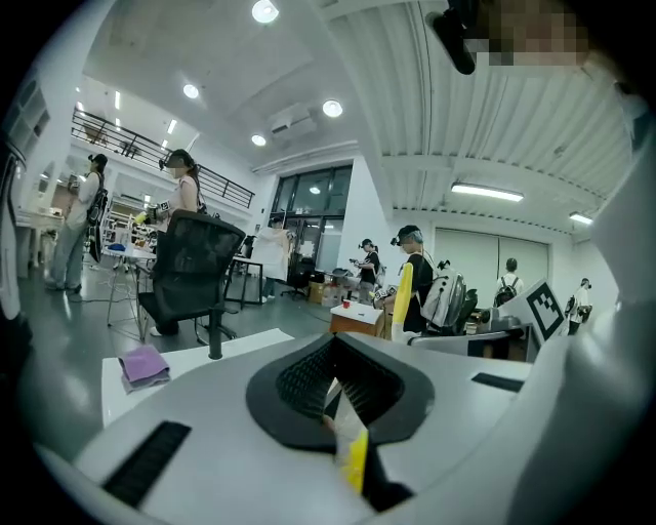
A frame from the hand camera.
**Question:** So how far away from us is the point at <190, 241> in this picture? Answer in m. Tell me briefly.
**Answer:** Somewhere near 0.63m.

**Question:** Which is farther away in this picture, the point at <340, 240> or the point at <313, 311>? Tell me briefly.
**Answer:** The more distant is the point at <340, 240>.

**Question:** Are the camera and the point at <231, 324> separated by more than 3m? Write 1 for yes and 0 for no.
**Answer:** 0

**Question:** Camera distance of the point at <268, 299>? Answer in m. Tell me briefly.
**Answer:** Depth: 2.90m.

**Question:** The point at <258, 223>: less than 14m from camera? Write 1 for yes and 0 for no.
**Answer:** 1

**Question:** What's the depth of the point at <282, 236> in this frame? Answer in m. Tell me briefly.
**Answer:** I'd say 2.83m.

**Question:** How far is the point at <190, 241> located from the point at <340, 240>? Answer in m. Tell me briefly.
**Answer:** It comes to 4.12m.

